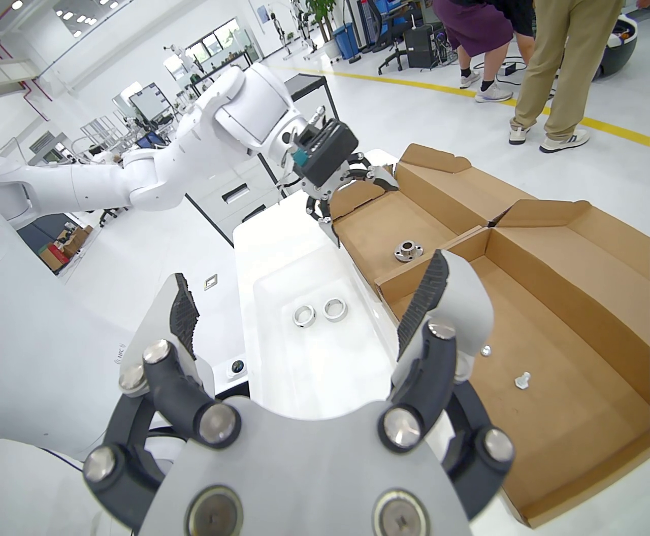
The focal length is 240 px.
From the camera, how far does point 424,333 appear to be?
0.247ft

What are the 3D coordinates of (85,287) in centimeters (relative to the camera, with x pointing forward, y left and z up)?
(270.1, 257.3, -31.9)

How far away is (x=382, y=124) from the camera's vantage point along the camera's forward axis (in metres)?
2.409

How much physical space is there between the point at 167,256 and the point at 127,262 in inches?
27.04

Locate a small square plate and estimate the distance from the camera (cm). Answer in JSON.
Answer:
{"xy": [210, 280], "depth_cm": 185.9}

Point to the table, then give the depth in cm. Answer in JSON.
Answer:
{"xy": [263, 243], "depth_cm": 75.0}

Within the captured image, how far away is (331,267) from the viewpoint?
0.537 m

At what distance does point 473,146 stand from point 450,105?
744 mm

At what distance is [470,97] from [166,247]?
3.229m

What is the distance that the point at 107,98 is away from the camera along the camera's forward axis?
465.6 centimetres

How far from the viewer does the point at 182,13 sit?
432.6 centimetres

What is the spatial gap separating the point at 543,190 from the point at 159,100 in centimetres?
559.3

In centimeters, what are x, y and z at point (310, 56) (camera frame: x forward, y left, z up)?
(495.7, 7.0, 423.6)

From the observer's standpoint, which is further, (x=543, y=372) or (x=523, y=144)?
(x=523, y=144)

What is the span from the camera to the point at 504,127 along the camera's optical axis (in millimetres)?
1660

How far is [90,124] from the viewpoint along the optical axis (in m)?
4.616

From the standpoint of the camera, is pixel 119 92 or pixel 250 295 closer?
pixel 250 295

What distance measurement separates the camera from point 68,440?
1.092 ft

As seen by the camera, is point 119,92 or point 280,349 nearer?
point 280,349
